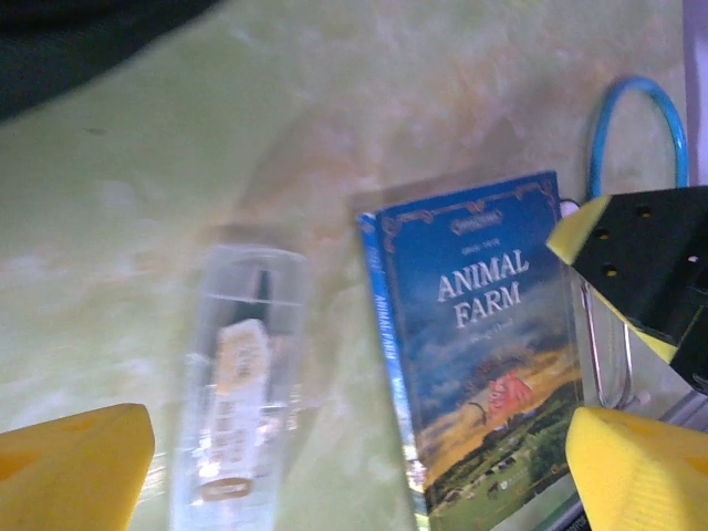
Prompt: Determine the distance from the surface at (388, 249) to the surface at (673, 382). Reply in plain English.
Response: Straight-line distance, the surface at (388, 249) to the surface at (673, 382): 0.402 meters.

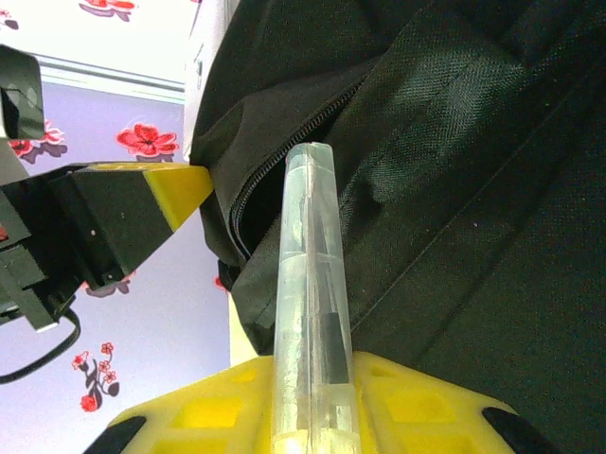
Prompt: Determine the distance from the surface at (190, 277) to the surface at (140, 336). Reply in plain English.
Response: Straight-line distance, the surface at (190, 277) to the surface at (140, 336): 0.143 meters.

